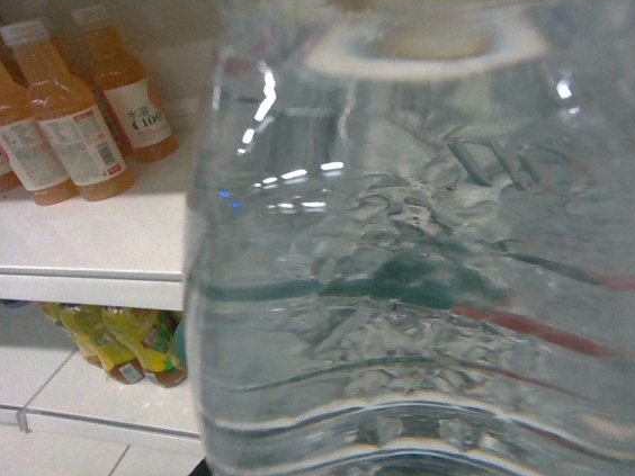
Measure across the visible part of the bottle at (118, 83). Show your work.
Actual size: about 5.9 cm
Edges: (103, 92), (145, 70)
Apparent size = sqrt((145 - 103)^2 + (92 - 70)^2) = 47 px
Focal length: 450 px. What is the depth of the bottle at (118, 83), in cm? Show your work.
Distance from the camera = focal length * actual size / apparent size = 450 * 5.9 / 47 = 56.5 cm
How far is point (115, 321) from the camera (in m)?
0.590
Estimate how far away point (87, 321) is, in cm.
62.0
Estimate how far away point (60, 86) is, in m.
0.485
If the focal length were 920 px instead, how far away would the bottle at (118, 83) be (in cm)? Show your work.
Distance from the camera = focal length * actual size / apparent size = 920 * 5.9 / 47 = 115.5 cm
